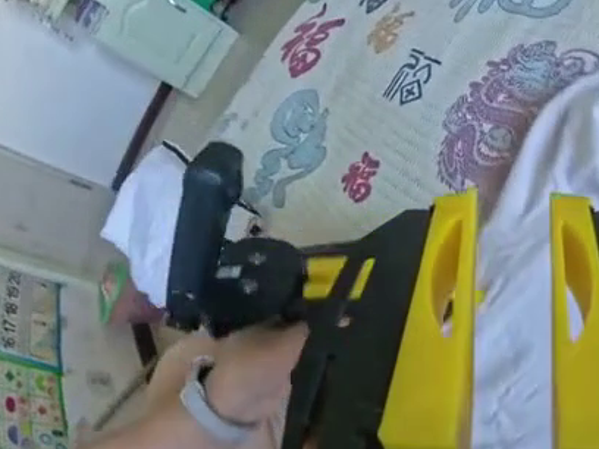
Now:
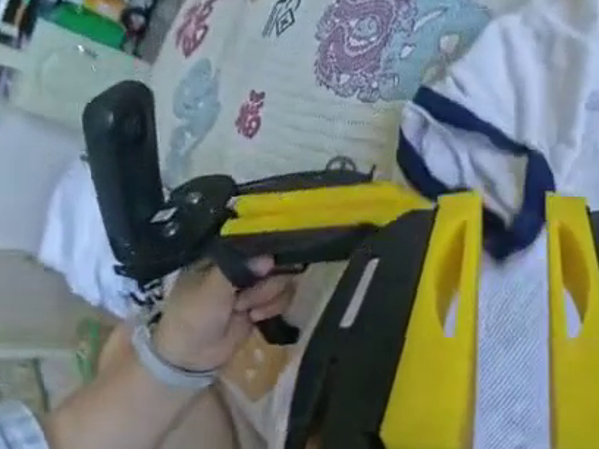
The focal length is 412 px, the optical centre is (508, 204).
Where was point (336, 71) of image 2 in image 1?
[461, 173]
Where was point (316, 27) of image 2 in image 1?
[445, 114]
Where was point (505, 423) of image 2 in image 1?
out of view
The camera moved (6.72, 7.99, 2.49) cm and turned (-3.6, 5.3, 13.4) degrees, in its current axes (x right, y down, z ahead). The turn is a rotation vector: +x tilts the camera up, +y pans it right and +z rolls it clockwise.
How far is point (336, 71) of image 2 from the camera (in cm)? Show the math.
Match in image 1: (461, 173)
Lens distortion: too large to triangulate
Estimated depth ≈ 32.9 cm
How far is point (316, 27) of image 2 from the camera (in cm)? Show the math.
Match in image 1: (445, 114)
Lens distortion: too large to triangulate
Estimated depth ≈ 35.2 cm
